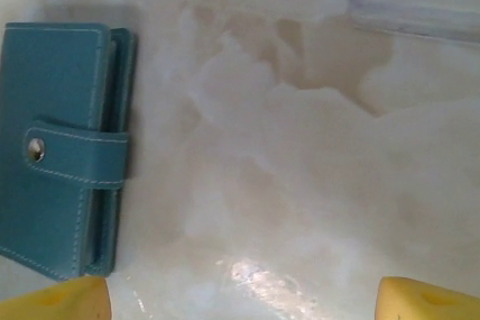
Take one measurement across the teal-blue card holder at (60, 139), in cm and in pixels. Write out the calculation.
True span ≈ 10.3 cm
Opposite edges: (47, 275), (73, 24)
Apparent span = √((73 − 47)² + (275 − 24)²) = 252 px
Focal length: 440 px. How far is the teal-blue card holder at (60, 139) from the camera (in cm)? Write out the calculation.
Depth = focal length × true span / apparent span = 440 × 10.3 / 252 = 18.0 cm
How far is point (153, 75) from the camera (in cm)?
17.7
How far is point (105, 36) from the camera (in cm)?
16.6
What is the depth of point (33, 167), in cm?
17.9
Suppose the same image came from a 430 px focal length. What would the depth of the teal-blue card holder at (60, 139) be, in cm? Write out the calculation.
Depth = focal length × true span / apparent span = 430 × 10.3 / 252 = 17.6 cm
